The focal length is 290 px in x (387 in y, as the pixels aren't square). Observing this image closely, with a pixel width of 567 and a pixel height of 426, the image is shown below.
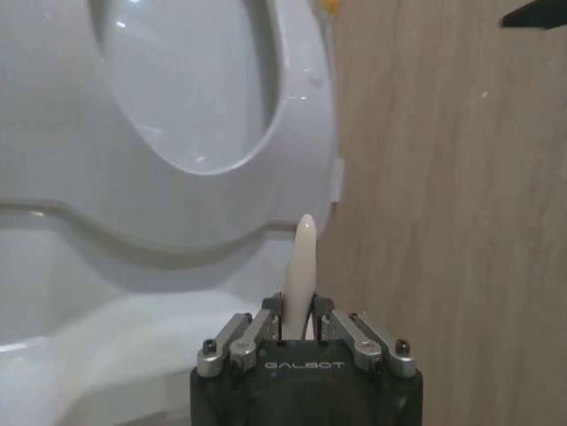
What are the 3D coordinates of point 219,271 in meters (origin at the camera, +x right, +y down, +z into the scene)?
(-0.083, 0.049, 0.351)

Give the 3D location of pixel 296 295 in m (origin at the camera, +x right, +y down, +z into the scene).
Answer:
(0.006, 0.036, 0.180)

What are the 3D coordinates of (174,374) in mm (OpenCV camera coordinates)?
(-109, 114, 276)

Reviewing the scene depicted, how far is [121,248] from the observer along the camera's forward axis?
0.929 feet

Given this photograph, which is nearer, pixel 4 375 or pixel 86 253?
pixel 4 375

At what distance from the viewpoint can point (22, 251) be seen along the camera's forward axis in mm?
233

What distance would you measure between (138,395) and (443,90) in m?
0.67

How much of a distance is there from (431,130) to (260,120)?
0.42m

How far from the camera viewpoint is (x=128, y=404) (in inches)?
9.88

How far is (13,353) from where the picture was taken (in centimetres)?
22.5

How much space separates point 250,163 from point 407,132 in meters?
0.47

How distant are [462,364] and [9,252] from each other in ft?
2.19

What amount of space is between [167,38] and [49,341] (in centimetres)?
27.0

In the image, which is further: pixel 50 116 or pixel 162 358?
pixel 162 358

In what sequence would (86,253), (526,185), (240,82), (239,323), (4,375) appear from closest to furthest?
(239,323) < (4,375) < (86,253) < (240,82) < (526,185)

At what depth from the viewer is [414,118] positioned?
2.130 feet

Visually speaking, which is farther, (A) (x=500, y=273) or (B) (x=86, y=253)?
(A) (x=500, y=273)

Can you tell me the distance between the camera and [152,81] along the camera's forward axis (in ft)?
1.08

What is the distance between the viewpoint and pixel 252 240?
1.184ft

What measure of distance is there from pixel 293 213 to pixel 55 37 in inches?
10.46

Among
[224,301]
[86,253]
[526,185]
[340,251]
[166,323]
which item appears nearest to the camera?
[86,253]

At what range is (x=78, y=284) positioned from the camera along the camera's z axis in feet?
0.85

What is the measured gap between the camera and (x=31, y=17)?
0.22m
